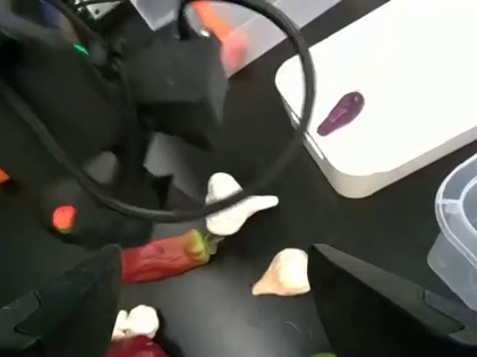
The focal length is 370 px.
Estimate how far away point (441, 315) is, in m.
0.065
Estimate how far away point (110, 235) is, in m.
0.230
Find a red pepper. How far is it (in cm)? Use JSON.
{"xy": [158, 261], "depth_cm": 38.6}
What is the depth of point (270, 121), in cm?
43.5
